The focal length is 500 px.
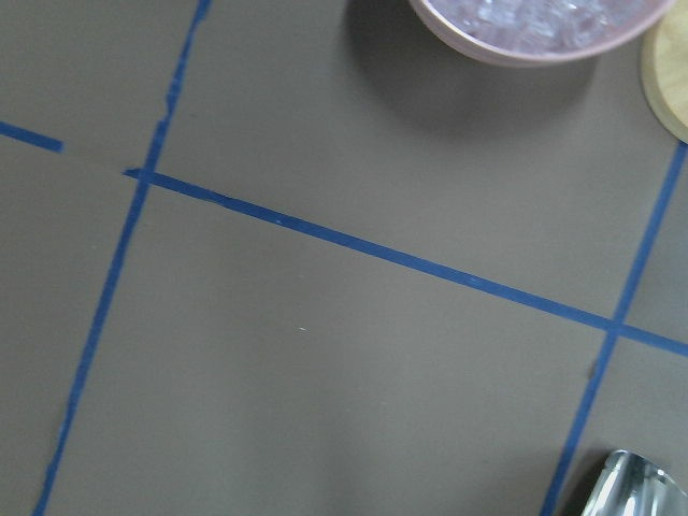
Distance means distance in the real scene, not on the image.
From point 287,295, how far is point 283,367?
0.059m

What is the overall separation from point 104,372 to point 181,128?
0.683ft

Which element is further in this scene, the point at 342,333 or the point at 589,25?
the point at 342,333

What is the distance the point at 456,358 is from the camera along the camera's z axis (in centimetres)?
40.6

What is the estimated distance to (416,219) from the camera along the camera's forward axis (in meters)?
0.401

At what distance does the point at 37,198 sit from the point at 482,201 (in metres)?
0.359

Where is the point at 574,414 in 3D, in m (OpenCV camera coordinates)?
(0.188, 0.130, 0.408)

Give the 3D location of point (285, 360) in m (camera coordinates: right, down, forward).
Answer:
(-0.049, 0.085, 0.406)

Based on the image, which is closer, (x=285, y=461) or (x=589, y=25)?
(x=589, y=25)

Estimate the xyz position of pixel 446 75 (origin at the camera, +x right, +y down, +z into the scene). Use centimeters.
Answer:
(8.1, -14.4, 39.5)

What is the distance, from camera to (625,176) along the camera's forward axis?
399 millimetres

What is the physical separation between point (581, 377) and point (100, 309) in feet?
1.299

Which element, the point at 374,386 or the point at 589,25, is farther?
the point at 374,386

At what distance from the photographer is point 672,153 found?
1.306ft

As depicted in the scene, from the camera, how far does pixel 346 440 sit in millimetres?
409

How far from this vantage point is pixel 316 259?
15.85 inches

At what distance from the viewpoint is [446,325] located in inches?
15.93

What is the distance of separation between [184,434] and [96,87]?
11.41 inches

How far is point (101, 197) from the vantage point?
1.315 ft

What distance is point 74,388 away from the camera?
407 mm

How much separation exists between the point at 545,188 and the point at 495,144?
0.054m
